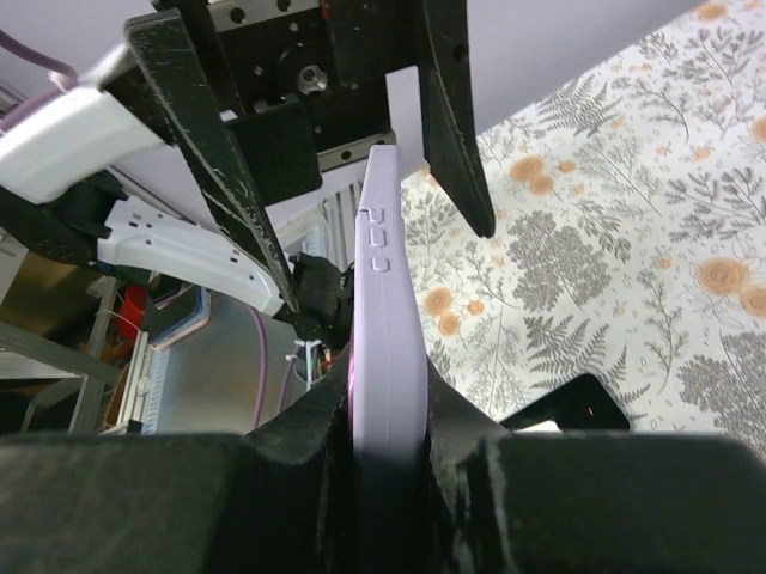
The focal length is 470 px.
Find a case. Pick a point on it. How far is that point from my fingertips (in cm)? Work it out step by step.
Where the fingertips would meet: pixel (382, 353), depth: about 14.9 cm
Case: pixel (385, 312), depth: about 9.0 cm
Forward = object depth - fingertip depth = 9.0 - 14.9 = -5.9 cm
Right of the fingertips: about 0.1 cm
Down from the fingertips: about -1.5 cm
Distance = sqrt(forward^2 + right^2 + down^2) = sqrt((-5.9)^2 + 0.1^2 + (-1.5)^2) = 6.1 cm
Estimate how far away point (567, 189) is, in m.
0.58
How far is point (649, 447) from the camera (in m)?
0.03
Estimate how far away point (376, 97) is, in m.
0.24
